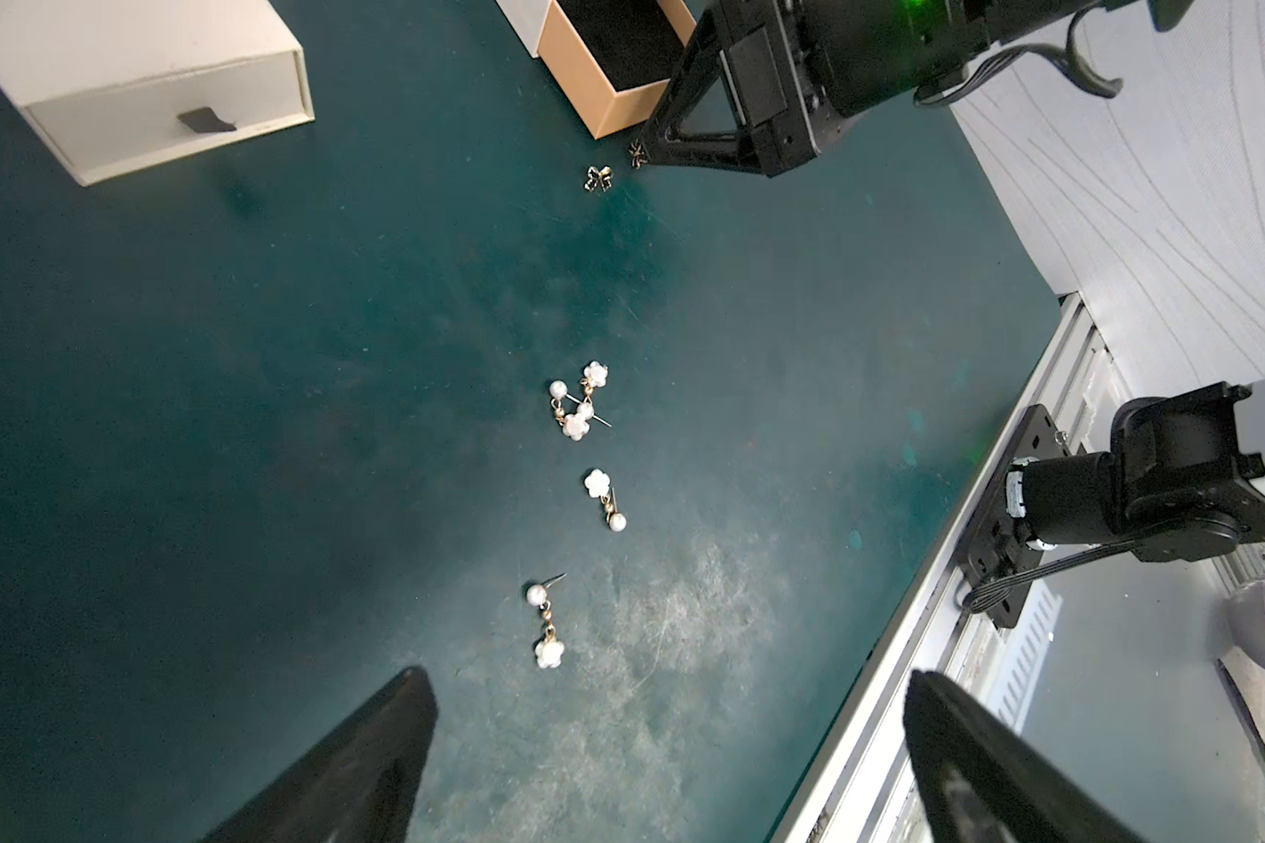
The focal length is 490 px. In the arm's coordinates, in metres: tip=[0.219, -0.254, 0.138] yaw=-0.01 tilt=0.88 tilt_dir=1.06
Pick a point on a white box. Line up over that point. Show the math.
White box: at (103, 68)
Where the gripper would land: (520, 637)
Offset right in the image ≈ -0.140 m
Offset up in the image ≈ 0.154 m
Image right, in the arm's axes = (cos(yaw), sin(yaw)) = (cos(-0.01), sin(-0.01)) = (1.000, -0.010)
Image up, in the arm's axes = (-sin(yaw), cos(yaw)) = (0.010, 1.000)
Move = offset right · image right + offset up · image up = -0.140 · (1.000, -0.010) + 0.154 · (0.010, 1.000) = (-0.138, 0.155) m
Target = tip + move = (0.219, -0.254) + (-0.138, 0.155) = (0.081, -0.099) m
Distance to move = √((-0.138)² + 0.155²) = 0.208 m
Already lined up (within 0.02 m)? 0.208 ≥ 0.02, so no
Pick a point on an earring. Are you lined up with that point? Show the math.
Earring: at (598, 481)
Where the gripper would land: (520, 637)
Offset right in the image ≈ 0.030 m
Offset up in the image ≈ 0.062 m
Image right, in the arm's axes = (cos(yaw), sin(yaw)) = (cos(-0.01), sin(-0.01)) = (1.000, -0.010)
Image up, in the arm's axes = (-sin(yaw), cos(yaw)) = (0.010, 1.000)
Move = offset right · image right + offset up · image up = 0.030 · (1.000, -0.010) + 0.062 · (0.010, 1.000) = (0.031, 0.062) m
Target = tip + move = (0.219, -0.254) + (0.031, 0.062) = (0.250, -0.192) m
Distance to move = √(0.031² + 0.062²) = 0.069 m
Lined up (within 0.02 m)? 0.069 ≥ 0.02, so no
